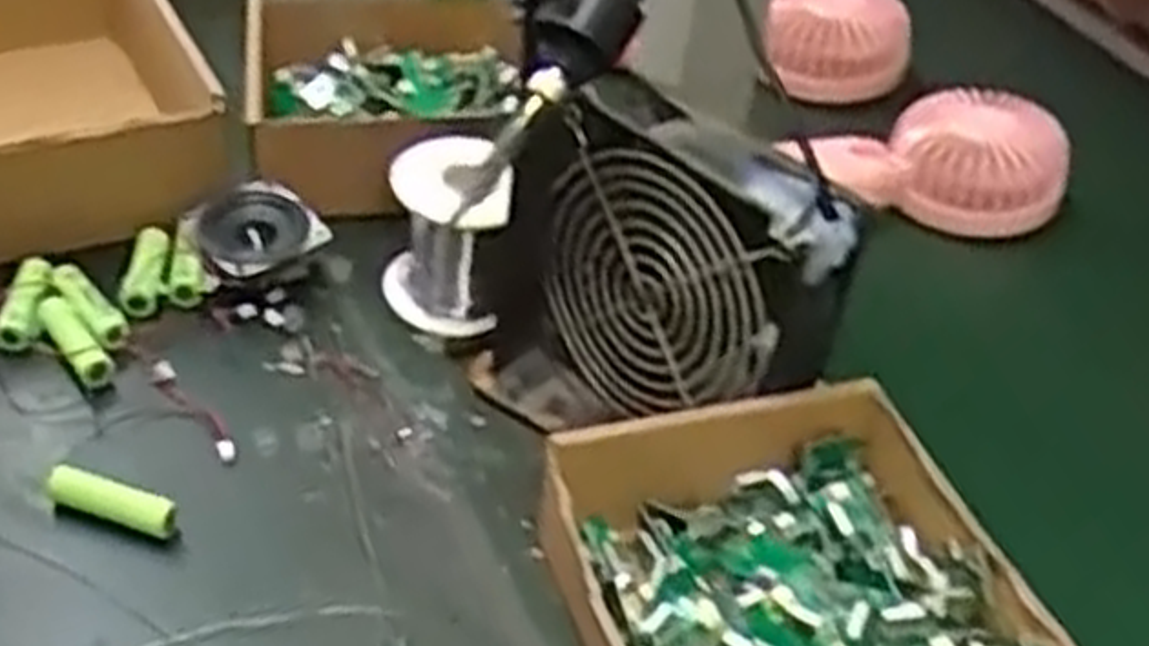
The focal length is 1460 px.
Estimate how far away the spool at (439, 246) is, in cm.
64.6
